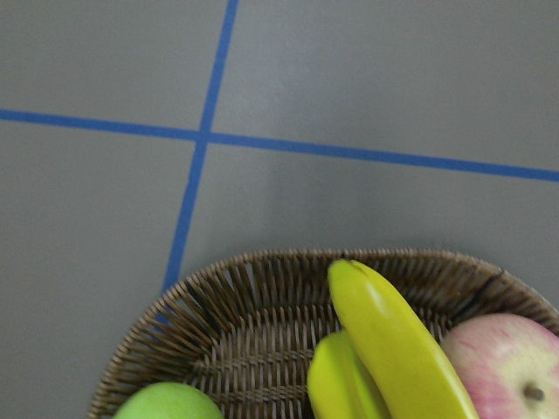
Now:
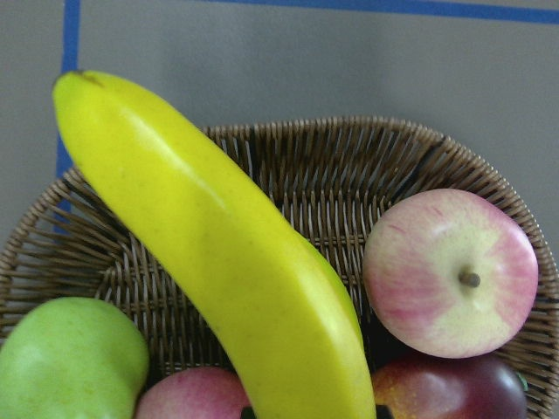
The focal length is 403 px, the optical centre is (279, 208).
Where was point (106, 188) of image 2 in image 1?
moved
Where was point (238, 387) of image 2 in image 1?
out of view
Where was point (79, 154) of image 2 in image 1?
moved
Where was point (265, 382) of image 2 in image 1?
out of view
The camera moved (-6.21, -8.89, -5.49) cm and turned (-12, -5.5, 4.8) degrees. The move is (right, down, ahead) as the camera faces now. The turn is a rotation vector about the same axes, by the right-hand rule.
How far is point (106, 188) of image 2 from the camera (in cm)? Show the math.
Match in image 1: it moved, so can't triangulate
Depth by eye ≈ 11.6 cm
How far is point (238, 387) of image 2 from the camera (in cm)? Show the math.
Match in image 1: out of view, so can't triangulate
Depth by eye ≈ 17.0 cm
